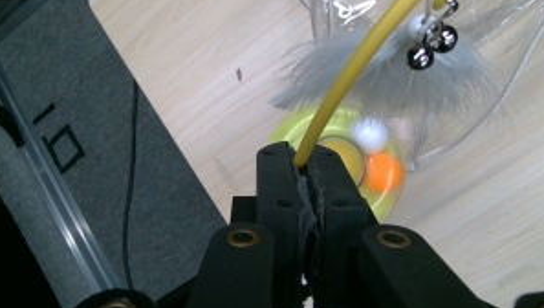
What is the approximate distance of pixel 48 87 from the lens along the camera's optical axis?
124.8 cm

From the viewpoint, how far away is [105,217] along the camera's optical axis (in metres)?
1.200

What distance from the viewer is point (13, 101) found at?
1.270m

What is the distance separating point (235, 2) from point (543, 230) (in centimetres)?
41.1

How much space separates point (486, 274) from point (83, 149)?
1.149 metres

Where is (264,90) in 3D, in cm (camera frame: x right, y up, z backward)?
(-0.9, 7.3, -46.3)

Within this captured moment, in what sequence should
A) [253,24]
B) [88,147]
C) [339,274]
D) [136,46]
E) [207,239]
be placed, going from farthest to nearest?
[88,147]
[207,239]
[136,46]
[253,24]
[339,274]

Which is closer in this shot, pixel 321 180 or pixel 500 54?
pixel 321 180

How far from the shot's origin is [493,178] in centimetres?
41.2

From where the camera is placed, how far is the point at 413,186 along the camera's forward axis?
42.8 centimetres

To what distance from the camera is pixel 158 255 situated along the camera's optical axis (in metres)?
1.163

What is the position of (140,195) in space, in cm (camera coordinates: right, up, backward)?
(-39.5, -12.3, -117.7)

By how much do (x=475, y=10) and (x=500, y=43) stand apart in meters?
0.043

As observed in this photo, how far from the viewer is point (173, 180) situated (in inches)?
45.44

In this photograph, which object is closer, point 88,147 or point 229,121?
point 229,121

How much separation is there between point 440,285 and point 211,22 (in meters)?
0.462

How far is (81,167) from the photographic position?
1218 millimetres
